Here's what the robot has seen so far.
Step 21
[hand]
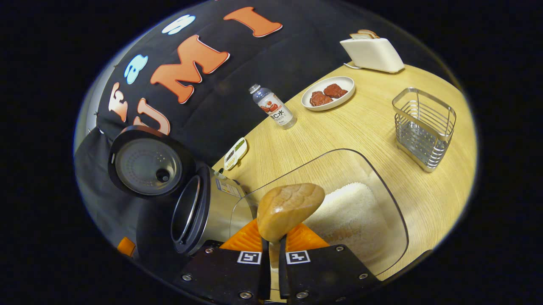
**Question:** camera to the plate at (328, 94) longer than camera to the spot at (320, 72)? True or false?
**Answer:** false

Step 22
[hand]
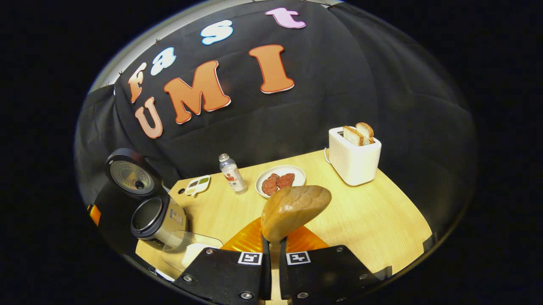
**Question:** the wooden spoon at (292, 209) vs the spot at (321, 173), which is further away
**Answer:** the spot at (321, 173)

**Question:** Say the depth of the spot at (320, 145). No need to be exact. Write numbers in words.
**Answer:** seventy centimetres

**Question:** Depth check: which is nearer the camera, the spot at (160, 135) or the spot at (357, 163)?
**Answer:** the spot at (357, 163)

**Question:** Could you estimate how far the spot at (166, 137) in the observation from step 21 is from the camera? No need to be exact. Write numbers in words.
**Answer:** twenty-four centimetres

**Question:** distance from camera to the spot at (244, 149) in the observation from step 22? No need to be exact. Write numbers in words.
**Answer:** seventy-three centimetres

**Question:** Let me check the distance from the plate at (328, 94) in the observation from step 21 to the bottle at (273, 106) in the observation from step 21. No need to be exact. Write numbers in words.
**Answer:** nineteen centimetres

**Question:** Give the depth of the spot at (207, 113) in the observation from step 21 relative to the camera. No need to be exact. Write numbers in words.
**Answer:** sixty-one centimetres

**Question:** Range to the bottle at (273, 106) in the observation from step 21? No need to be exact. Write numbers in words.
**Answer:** thirty-eight centimetres

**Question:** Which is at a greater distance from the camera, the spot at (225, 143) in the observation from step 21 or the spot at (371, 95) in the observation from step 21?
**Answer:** the spot at (225, 143) in the observation from step 21

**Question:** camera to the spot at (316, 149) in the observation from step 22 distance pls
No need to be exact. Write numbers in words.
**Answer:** seventy-one centimetres

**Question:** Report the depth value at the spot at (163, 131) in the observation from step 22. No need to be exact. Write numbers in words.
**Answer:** sixty-four centimetres

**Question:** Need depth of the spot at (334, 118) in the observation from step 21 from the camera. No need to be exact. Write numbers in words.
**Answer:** thirty-three centimetres

